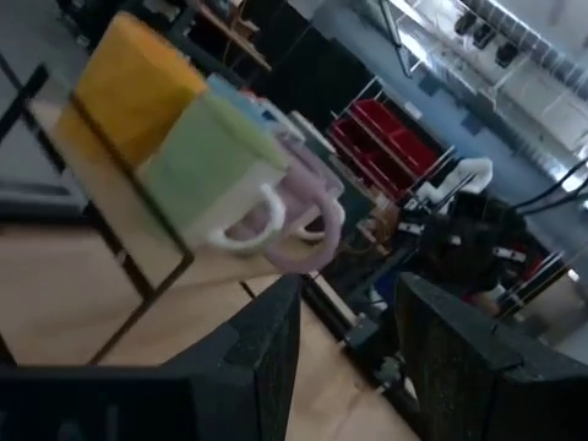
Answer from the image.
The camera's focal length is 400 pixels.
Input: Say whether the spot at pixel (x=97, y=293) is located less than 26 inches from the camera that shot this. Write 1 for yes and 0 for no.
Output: 1
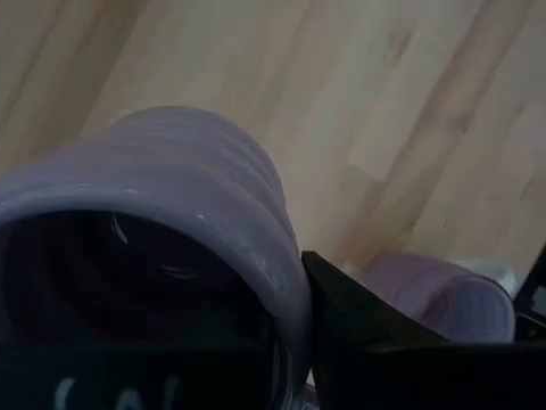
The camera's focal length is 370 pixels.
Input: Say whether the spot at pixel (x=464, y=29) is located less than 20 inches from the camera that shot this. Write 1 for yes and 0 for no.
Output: 1
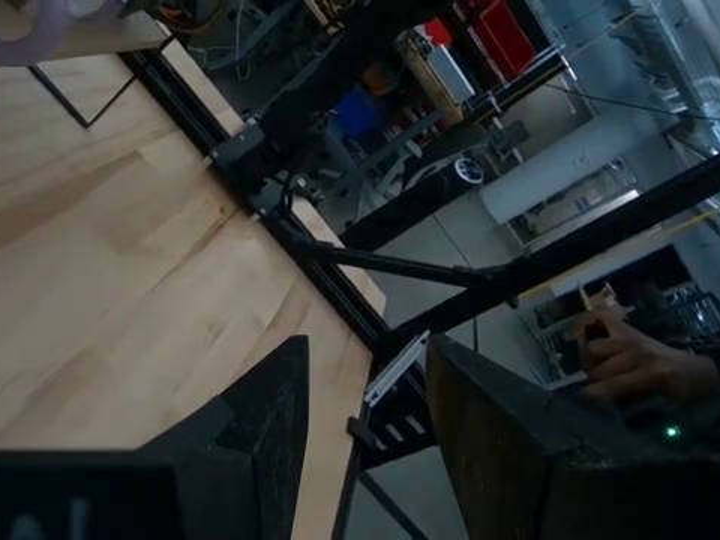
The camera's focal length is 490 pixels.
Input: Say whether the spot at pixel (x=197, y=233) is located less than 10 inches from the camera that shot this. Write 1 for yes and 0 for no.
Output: 0
